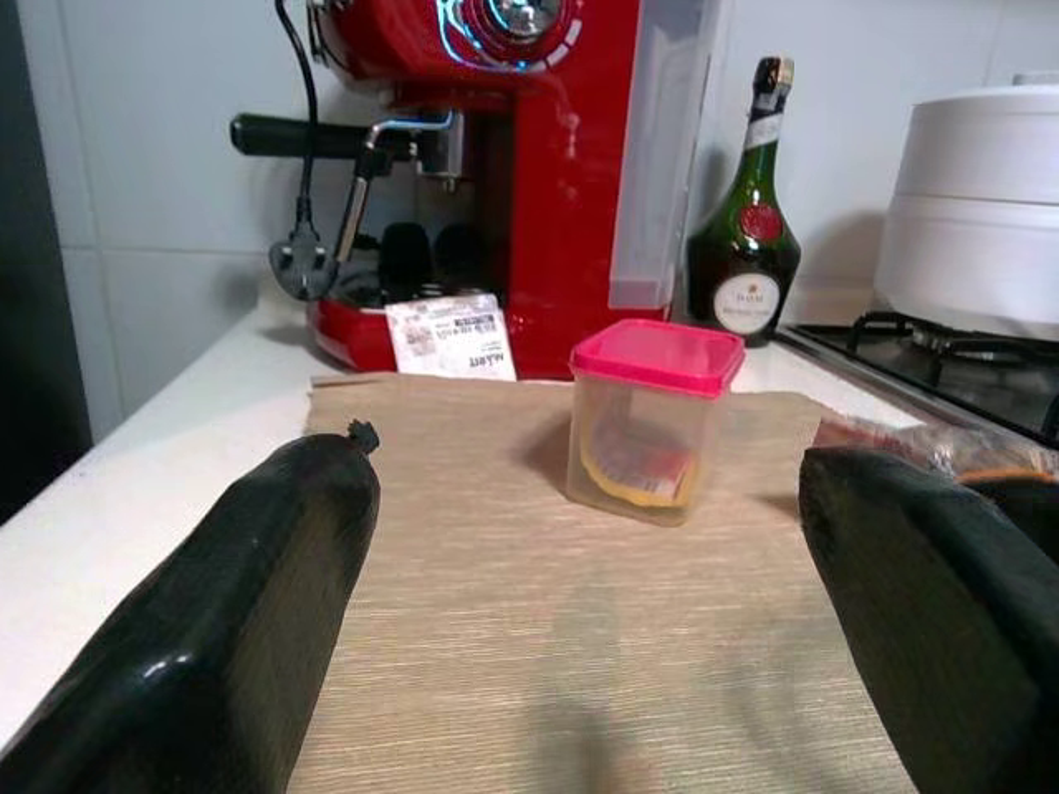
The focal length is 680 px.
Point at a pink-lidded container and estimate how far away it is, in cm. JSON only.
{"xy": [652, 419], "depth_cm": 26.1}
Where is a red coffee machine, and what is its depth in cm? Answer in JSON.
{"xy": [513, 164], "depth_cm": 41.4}
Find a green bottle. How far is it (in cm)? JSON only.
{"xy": [743, 224], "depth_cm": 56.3}
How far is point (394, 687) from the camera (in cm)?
17.5
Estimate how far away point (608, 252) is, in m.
0.433
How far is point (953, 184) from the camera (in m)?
0.490
